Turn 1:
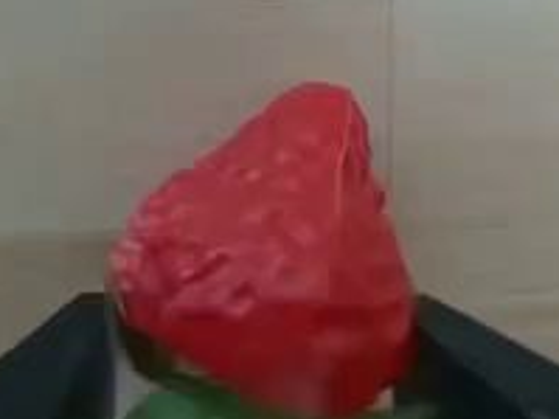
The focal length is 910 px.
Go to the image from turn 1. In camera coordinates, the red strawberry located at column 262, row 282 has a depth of 0.094 m.
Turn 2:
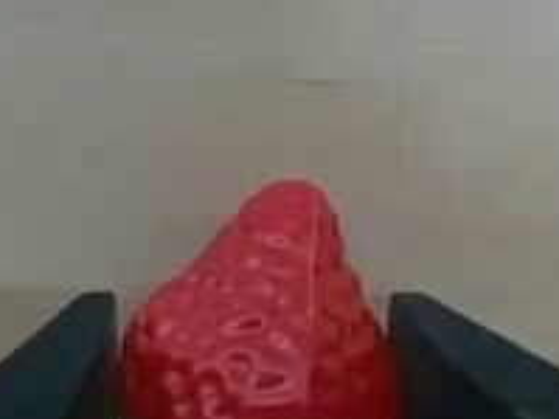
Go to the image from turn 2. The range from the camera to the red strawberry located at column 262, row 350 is 0.102 m.
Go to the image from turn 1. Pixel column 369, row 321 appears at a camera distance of 0.097 m.
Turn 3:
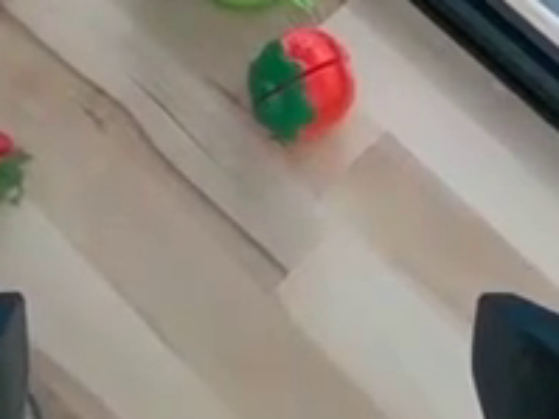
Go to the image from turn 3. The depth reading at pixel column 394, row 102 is 0.405 m.
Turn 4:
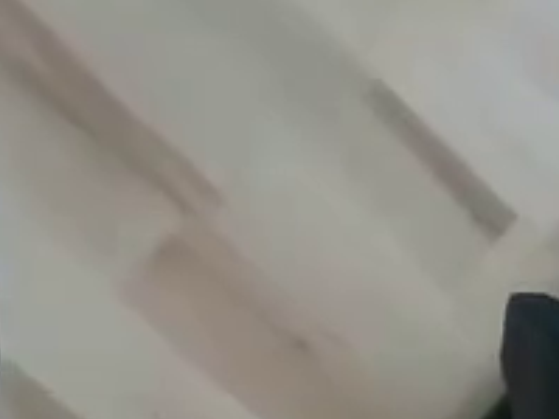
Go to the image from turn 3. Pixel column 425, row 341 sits 0.380 m from the camera.
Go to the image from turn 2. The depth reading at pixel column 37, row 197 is 0.118 m.
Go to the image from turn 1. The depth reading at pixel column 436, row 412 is 0.096 m.
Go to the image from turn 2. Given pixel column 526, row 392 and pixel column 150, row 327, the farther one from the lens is pixel column 150, row 327.
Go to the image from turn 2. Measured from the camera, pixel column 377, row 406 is 0.103 m away.
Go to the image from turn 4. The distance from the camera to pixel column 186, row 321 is 0.356 m.
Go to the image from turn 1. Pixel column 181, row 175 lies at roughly 0.102 m from the camera.
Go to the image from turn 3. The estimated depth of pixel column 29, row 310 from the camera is 0.369 m.
